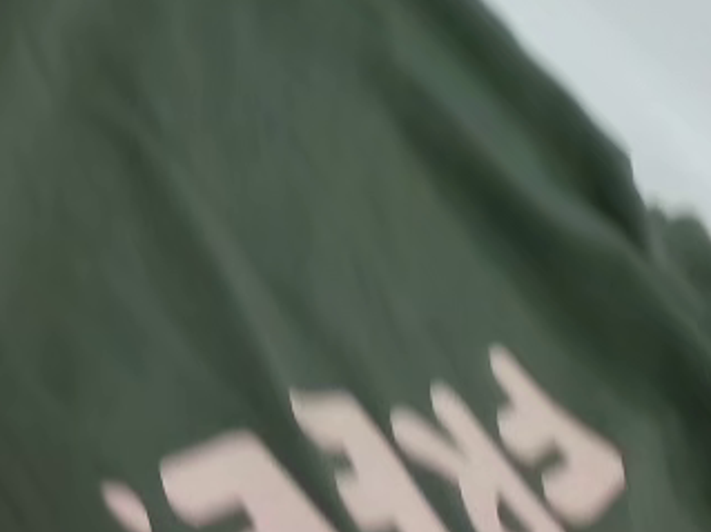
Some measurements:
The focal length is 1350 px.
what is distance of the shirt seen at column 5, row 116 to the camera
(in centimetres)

31.1

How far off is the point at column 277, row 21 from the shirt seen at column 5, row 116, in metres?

0.135

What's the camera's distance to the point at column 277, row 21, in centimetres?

42.6

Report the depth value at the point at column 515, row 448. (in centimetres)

35.3

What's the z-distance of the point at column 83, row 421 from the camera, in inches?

10.4

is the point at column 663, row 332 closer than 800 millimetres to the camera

Yes.

